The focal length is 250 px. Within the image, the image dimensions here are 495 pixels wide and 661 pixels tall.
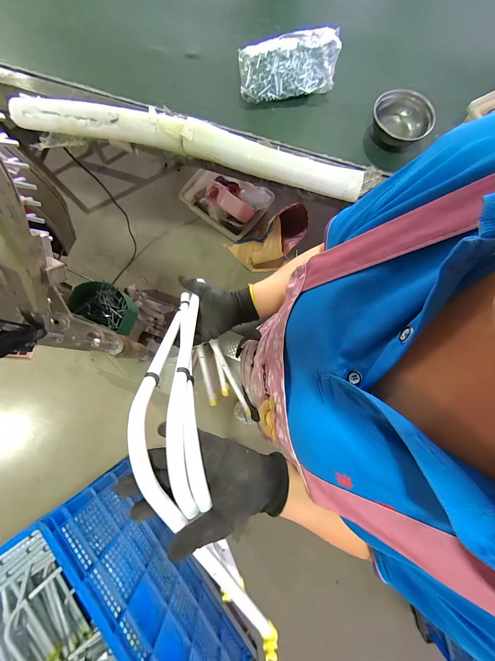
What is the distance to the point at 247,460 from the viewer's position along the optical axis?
0.291 m

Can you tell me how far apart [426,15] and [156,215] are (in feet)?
4.772

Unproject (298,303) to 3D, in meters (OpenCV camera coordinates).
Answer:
(0.050, -0.027, 0.247)

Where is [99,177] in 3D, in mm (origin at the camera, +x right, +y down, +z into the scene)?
(-957, -987, 1622)

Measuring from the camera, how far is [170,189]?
1618 millimetres

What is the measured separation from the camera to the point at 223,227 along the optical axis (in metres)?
1.544

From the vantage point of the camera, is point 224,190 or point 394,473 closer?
point 394,473

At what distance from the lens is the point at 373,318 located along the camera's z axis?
0.647ft

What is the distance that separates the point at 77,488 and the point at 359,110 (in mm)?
1969

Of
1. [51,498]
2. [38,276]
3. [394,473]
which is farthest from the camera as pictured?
[51,498]

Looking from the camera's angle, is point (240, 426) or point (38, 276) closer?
point (38, 276)

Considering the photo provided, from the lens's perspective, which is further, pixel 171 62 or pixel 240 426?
pixel 240 426

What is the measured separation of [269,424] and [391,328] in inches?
6.52

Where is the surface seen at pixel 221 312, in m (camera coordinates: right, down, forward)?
(-0.047, -0.032, 0.456)

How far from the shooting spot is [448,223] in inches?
6.88

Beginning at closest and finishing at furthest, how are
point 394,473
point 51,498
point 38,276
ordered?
point 394,473, point 38,276, point 51,498

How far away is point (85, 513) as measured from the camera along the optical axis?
0.902 metres

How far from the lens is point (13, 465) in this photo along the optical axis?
52.25 inches

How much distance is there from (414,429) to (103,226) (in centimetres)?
183.8

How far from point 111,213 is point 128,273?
392 millimetres

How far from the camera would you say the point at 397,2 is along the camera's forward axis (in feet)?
2.734

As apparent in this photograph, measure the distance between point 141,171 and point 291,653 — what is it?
128.15 inches

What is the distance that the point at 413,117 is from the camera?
0.680 m
